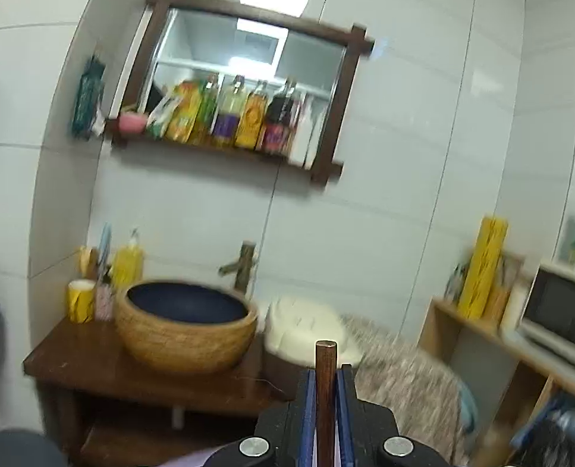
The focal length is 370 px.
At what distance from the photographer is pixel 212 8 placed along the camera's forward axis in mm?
1015

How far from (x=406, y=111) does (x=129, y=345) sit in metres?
1.144

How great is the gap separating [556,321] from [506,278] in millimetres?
297

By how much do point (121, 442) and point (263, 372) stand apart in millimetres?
480

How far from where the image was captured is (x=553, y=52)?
1.061 m

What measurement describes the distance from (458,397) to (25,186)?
1249 millimetres

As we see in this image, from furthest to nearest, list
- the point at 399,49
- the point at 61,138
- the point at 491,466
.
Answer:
the point at 399,49
the point at 491,466
the point at 61,138

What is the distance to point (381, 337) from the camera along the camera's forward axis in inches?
41.81

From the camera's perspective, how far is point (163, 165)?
110.5cm

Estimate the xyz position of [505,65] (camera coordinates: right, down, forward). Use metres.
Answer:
(0.899, -0.767, 1.254)

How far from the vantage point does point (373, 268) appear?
1.275 meters

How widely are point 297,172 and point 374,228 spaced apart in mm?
334

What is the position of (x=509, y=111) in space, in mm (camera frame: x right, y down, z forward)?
(917, -555, 1287)

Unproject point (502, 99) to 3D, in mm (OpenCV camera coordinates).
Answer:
(872, -600, 1273)

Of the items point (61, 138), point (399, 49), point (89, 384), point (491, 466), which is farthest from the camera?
point (399, 49)

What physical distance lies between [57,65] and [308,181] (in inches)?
32.99

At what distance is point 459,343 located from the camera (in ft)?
4.427

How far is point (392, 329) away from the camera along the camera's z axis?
4.338 feet

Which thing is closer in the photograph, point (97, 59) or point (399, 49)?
point (97, 59)

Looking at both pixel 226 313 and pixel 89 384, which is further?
pixel 226 313

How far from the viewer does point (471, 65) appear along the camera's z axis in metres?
1.231

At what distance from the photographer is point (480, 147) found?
1.285 meters
